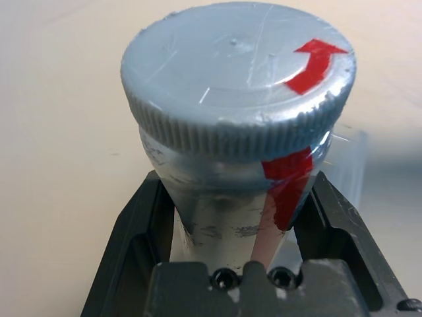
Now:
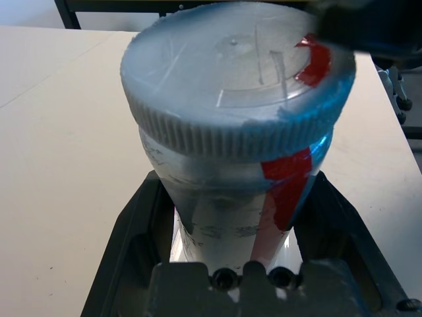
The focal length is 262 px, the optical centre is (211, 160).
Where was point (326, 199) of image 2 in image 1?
on the gripper
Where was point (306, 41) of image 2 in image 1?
moved
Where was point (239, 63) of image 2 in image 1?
moved
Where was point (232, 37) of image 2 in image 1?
moved
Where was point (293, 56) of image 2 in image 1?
moved
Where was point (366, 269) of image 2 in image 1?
on the gripper
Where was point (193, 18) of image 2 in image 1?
moved
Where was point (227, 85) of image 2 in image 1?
moved
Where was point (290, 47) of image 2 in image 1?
moved
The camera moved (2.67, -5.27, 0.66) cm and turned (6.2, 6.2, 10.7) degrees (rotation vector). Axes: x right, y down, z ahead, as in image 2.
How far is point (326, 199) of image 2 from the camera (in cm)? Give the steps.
Same point in image 1: it moves with the camera, so can't triangulate
Depth ≈ 8.7 cm
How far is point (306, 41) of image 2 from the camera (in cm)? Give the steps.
Same point in image 1: it moved, so can't triangulate
Depth ≈ 6.5 cm
